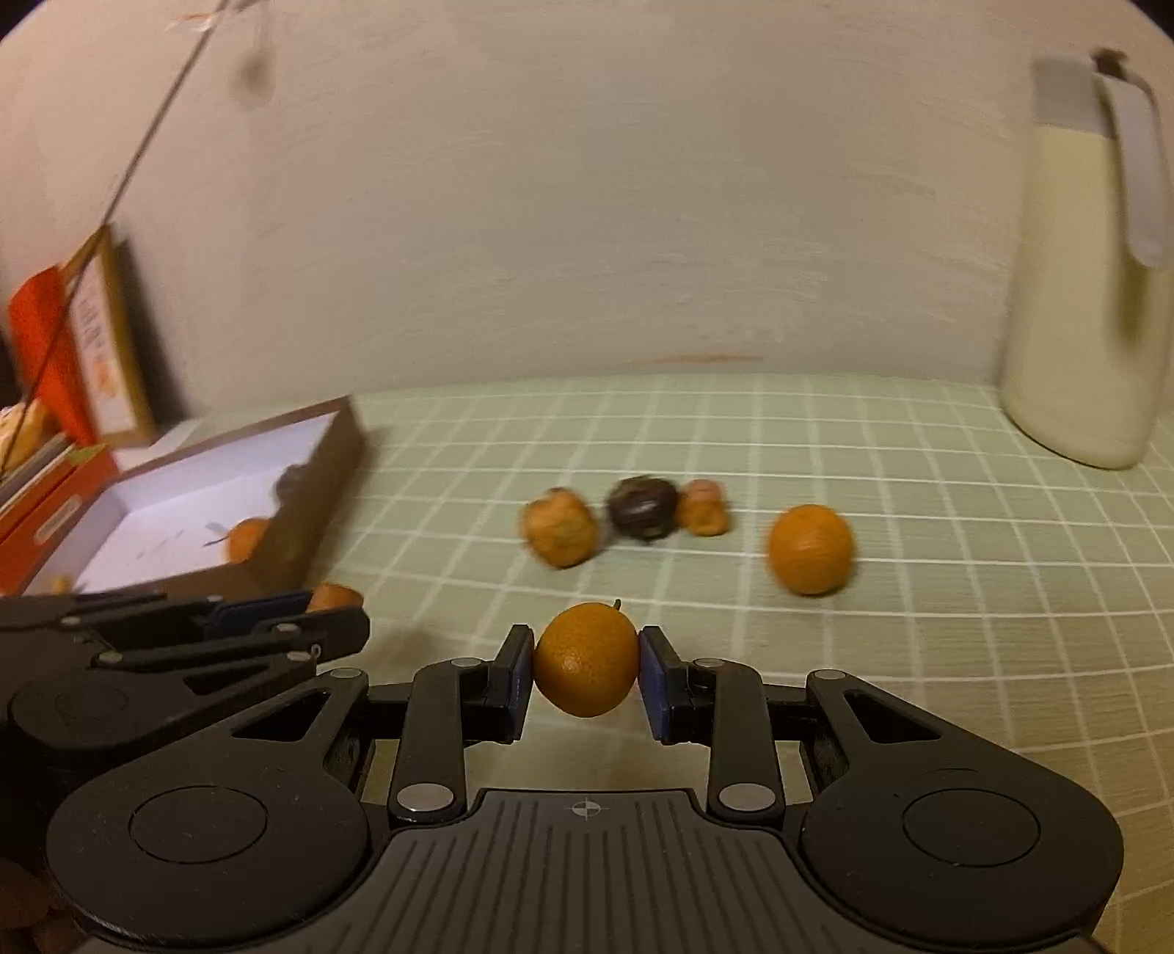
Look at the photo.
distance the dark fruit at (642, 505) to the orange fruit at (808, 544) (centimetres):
8.6
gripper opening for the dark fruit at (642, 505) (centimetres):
3.4
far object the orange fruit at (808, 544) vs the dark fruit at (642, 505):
dark fruit
